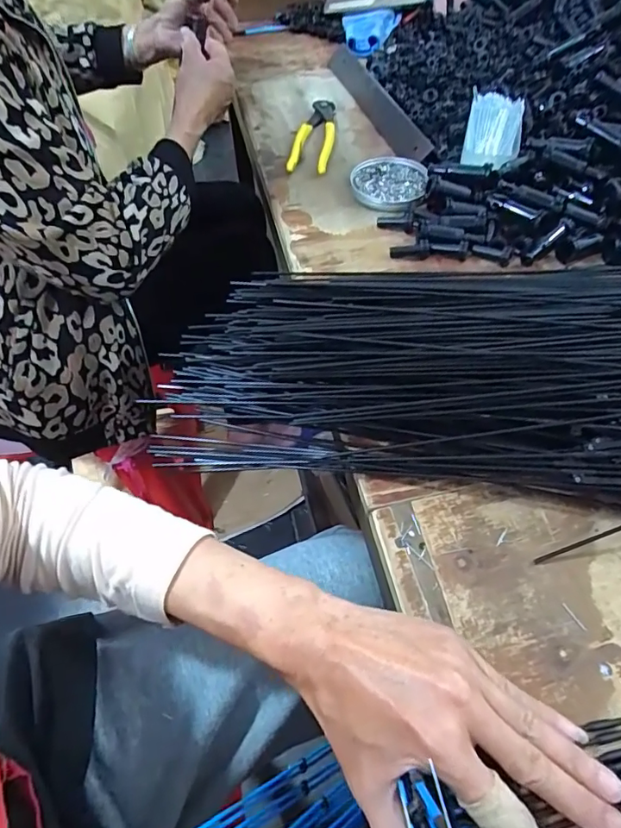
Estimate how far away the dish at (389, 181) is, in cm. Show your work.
Edge pixels: (349, 181), (428, 181)
True span across the line of sight ≈ 9.2 cm
Span in pixels = 428 - 349 = 79 px
Focal length ≈ 490 px
Distance = focal length * true span / span in pixels = 490 * 9.2 / 79 = 57.1 cm
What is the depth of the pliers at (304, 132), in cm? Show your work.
Edge pixels: (315, 101), (292, 172)
True span across the line of sight ≈ 9.7 cm
Span in pixels = sqrt((315 - 292)^2 + (172 - 101)^2) = 75 px
Distance = focal length * true span / span in pixels = 490 * 9.7 / 75 = 63.4 cm
